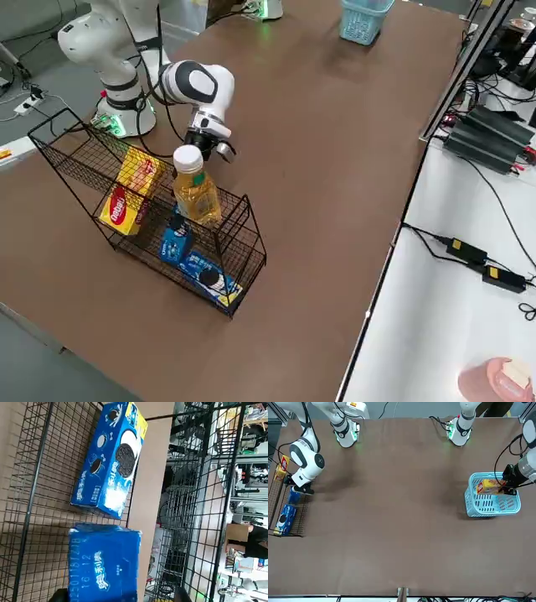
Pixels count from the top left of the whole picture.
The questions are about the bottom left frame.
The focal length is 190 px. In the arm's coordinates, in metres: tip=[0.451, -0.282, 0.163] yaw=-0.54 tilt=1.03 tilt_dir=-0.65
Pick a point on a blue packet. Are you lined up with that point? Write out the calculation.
Blue packet: at (104, 569)
Going straight down, the gripper lands at: (18, 554)
Error right in the picture ≈ -0.021 m (measured in the arm's xy plane; from this camera angle, the point appears right of the landing spot)
Error up in the picture ≈ 0.028 m (measured in the arm's xy plane; from this camera angle, the point appears below the landing spot)
Picture right, in the arm's axes = (cos(yaw), sin(yaw)) = (cos(-0.54), sin(-0.54)) = (0.858, -0.514)
Picture up, in the arm's axes = (-sin(yaw), cos(yaw)) = (0.514, 0.858)
Move = error right × picture right + error up × picture up = -0.021 × (0.858, -0.514) + 0.028 × (0.514, 0.858) = (-0.004, 0.035) m
Target = tip + move = (0.451, -0.282) + (-0.004, 0.035) = (0.447, -0.247) m
Length of the move = √((-0.004)² + 0.035²) = 0.035 m
Lined up (within 0.02 m)? 0.035 ≥ 0.02, so no
